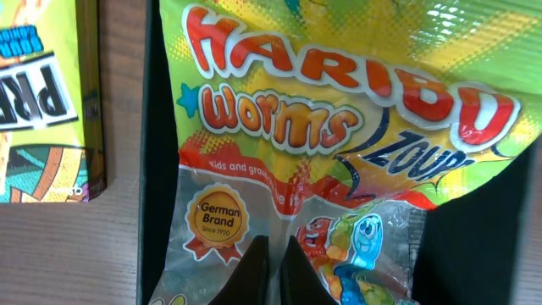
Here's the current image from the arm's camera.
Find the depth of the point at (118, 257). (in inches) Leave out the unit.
7.8
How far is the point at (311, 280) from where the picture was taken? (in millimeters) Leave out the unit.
64
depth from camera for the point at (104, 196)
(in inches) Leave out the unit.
7.6
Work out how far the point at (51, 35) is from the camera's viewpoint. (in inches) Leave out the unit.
6.0
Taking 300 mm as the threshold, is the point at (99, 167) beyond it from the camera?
No
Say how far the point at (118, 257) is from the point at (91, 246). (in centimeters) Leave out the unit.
2.1
